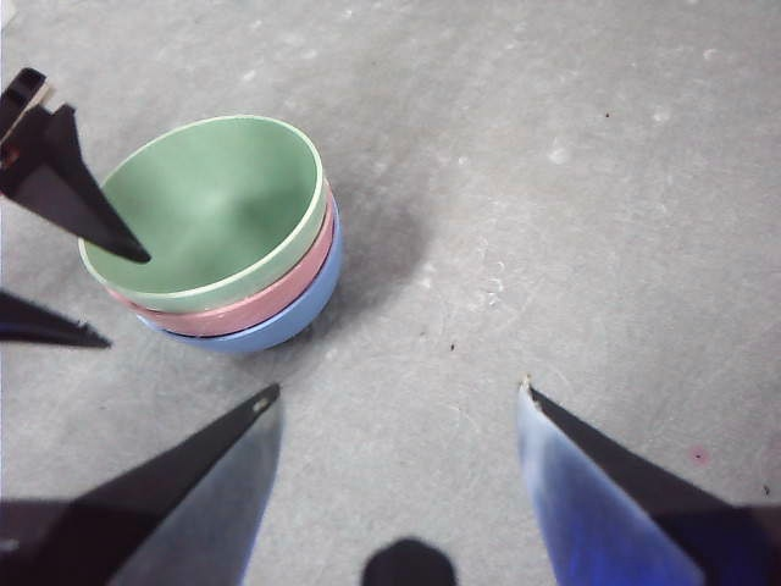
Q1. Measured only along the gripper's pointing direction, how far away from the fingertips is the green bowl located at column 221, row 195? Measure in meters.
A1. 0.286

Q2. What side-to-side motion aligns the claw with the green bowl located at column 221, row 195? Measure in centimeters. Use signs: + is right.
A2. -13.0

